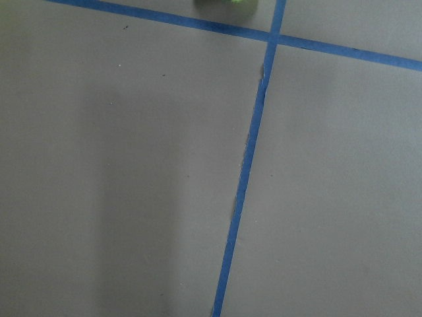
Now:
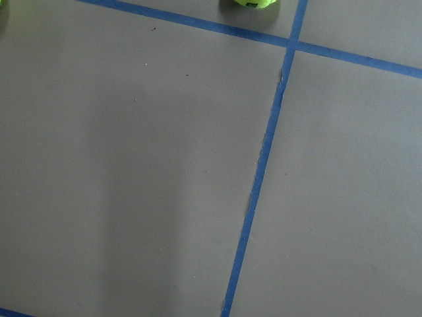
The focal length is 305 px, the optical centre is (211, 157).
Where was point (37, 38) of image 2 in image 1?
[4, 42]
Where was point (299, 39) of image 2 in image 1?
[281, 33]
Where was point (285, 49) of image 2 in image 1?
[266, 43]
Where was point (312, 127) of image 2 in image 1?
[297, 125]
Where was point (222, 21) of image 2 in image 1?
[198, 16]
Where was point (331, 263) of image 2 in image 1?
[322, 265]
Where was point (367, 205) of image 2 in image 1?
[358, 204]
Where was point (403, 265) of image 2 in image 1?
[397, 265]
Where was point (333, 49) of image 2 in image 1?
[317, 42]
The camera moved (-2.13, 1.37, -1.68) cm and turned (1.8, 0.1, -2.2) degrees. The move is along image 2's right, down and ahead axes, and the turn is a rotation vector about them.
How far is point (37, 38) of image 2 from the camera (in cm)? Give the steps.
Same point in image 1: (4, 42)
Lens distortion: small
With the camera's turn undone = (4, 42) rotated by (-1.8, -0.1, 2.2) degrees = (10, 45)
Shift in x = 10 − 37 = -27 px
Pixels from centre = 10 − 211 = -201 px
Depth = (focal length × move right − pixels from centre × move ahead) ÷ shift = (305 × (-2.13) − (-201) × (-1.68)) ÷ (-27) = (-649.65 − 337.68) ÷ (-27) = -987.33 ÷ (-27) = 36.6 cm
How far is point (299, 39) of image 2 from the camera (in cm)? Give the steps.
Same point in image 1: (281, 33)
Lens distortion: small
With the camera's turn undone = (281, 33) rotated by (-1.8, -0.1, 2.2) degrees = (284, 47)
Shift in x = 284 − 299 = -15 px
Pixels from centre = 284 − 211 = 73 px
Depth = (focal length × move right − pixels from centre × move ahead) ÷ shift = (305 × (-2.13) − 73 × (-1.68)) ÷ (-15) = (-649.65 − (-122.64)) ÷ (-15) = -527.01 ÷ (-15) = 35.1 cm
